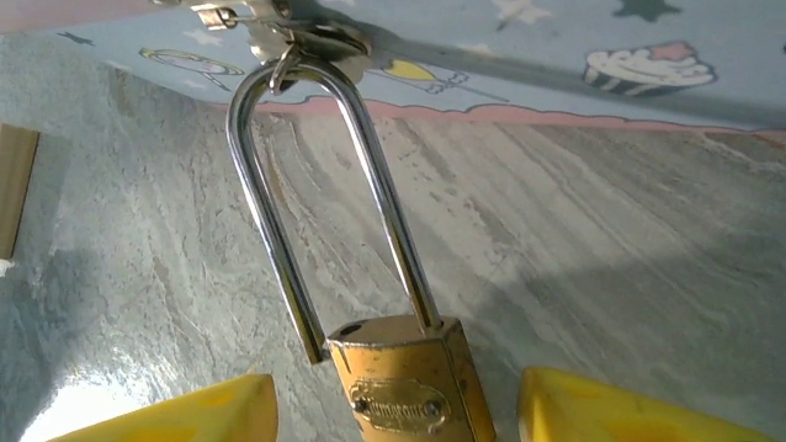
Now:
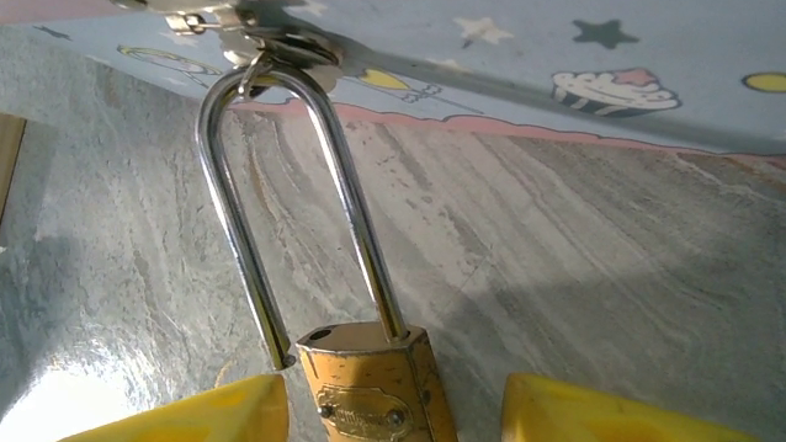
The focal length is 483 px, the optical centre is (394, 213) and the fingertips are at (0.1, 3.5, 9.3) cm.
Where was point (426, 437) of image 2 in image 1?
[465, 427]
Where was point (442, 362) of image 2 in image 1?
[474, 352]
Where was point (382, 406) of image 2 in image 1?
[418, 398]
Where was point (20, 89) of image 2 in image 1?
[32, 102]
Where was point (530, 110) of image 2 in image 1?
[557, 95]
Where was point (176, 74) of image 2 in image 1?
[196, 76]
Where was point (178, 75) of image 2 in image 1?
[197, 77]
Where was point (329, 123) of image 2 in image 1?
[358, 116]
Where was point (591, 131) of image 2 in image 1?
[618, 114]
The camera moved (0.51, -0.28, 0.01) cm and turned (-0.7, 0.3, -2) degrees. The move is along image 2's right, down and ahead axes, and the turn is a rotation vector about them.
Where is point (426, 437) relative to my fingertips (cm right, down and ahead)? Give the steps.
Match in image 1: (465, 427)
Lens distortion: small
Corrected for the turn = (465, 427) rotated by (0.7, -0.3, 2) degrees = (455, 422)
Parallax in x = 455 - 426 = 29 px
Pixels from centre = 455 - 394 = 61 px
Depth = (focal length · move right - pixels from centre · move ahead) / parallax = (483 · 0.51 - 61 · 0.01) / 29 = (246.33 - 0.61) / 29 = 245.72 / 29 = 8.5 cm
Right of the camera = (x - centre x) · depth / focal length = (426 - 394) · 8.5 / 483 = 0.6 cm
Down from the camera = (y - centre y) · depth / focal length = (437 - 213) · 8.5 / 483 = 3.9 cm
Offset = (right, down, depth) - fingertips = (0.6, 3.9, 8.5) - (0.1, 3.5, 9.3) = (0.5, 0.4, -0.8) cm
Between the fingers? yes
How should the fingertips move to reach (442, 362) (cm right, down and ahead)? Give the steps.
Match in image 1: (474, 352)
Lens distortion: small
Corrected for the turn = (474, 352) rotated by (0.7, -0.3, 2) degrees = (466, 348)
Parallax in x = 466 - 442 = 24 px
Pixels from centre = 466 - 394 = 72 px
Depth = (focal length · move right - pixels from centre · move ahead) / parallax = (483 · 0.51 - 72 · 0.01) / 24 = (246.33 - 0.72) / 24 = 245.61 / 24 = 10.2 cm
Right of the camera = (x - centre x) · depth / focal length = (442 - 394) · 10.2 / 483 = 1.0 cm
Down from the camera = (y - centre y) · depth / focal length = (362 - 213) · 10.2 / 483 = 3.1 cm
Offset = (right, down, depth) - fingertips = (1.0, 3.1, 10.2) - (0.1, 3.5, 9.3) = (0.9, -0.4, 0.9) cm
Between the fingers? maybe
